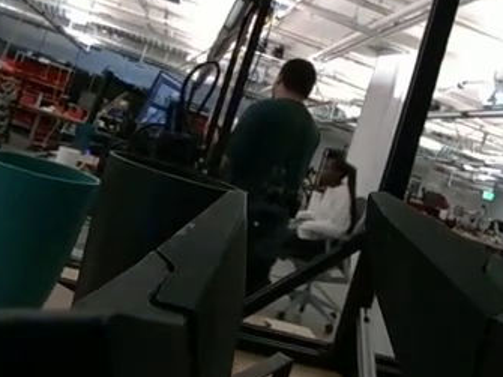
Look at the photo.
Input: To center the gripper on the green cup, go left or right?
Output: Left.
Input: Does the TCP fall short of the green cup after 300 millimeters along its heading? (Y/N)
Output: N
